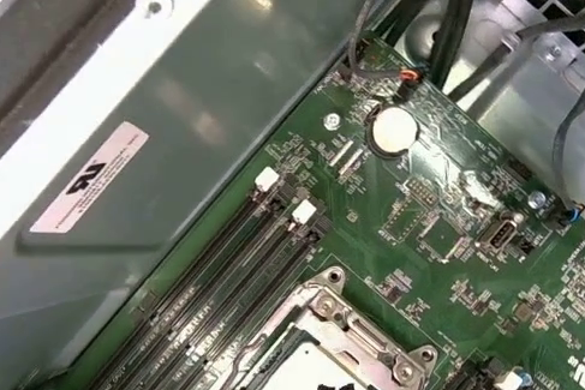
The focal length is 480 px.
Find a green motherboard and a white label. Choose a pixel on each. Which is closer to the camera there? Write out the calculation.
Green motherboard: pixel (459, 255), depth ≈ 22.1 cm
White label: pixel (118, 150), depth ≈ 10.4 cm
Depths: 10.4 < 22.1
Closer to the camera: white label
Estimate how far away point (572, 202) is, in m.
0.195
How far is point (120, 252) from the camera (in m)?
0.161
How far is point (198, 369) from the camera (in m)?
0.215
